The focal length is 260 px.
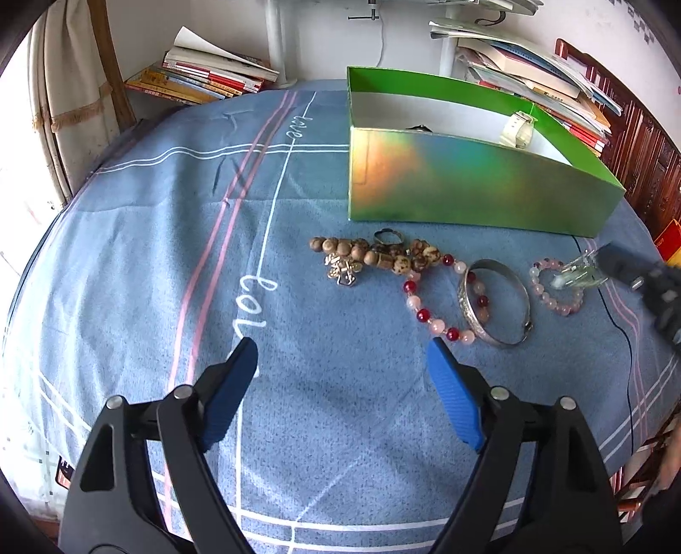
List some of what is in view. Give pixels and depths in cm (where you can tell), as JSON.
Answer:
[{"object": "blue bedspread", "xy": [128, 256], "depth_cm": 17.3}, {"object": "green box", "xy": [468, 188], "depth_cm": 15.5}, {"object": "small silver charm", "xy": [343, 271], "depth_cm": 15.2}, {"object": "pink bead bracelet", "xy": [553, 294]}, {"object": "dark ring", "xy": [387, 237]}, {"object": "silver bangle", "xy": [494, 303]}]

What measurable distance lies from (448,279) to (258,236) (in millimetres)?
134

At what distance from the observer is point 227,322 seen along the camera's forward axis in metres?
0.142

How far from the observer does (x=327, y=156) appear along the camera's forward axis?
243 millimetres

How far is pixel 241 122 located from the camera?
1.007ft

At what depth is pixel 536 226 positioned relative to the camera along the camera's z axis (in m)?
0.179

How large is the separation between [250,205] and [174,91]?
407mm

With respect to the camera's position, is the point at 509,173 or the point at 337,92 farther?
the point at 337,92

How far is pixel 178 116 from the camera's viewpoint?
0.359 metres

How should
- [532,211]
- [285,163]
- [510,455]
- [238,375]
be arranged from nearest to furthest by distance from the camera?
[510,455] < [238,375] < [532,211] < [285,163]

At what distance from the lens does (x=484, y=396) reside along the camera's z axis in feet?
0.226

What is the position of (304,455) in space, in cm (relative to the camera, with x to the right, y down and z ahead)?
(-1.7, 8.8, 10.2)

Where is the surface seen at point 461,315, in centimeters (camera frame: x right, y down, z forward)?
(7.3, 2.7, 14.5)

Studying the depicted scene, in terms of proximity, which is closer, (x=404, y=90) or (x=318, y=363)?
(x=318, y=363)

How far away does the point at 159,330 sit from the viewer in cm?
13.6

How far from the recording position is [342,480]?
0.309ft

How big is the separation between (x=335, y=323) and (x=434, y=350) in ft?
0.192

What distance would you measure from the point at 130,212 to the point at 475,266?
32.2cm
